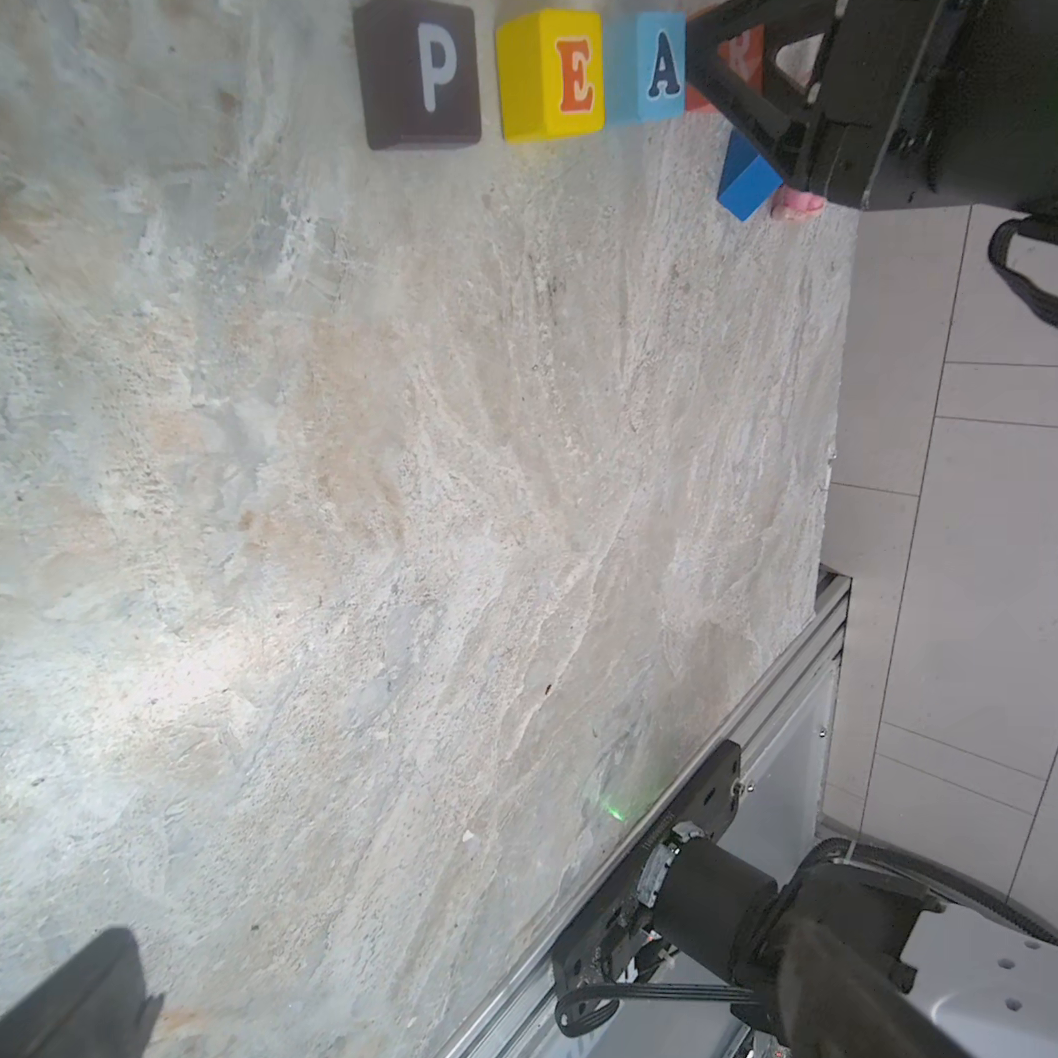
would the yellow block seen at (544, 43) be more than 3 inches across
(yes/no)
no
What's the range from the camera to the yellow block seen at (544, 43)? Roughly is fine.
19 centimetres
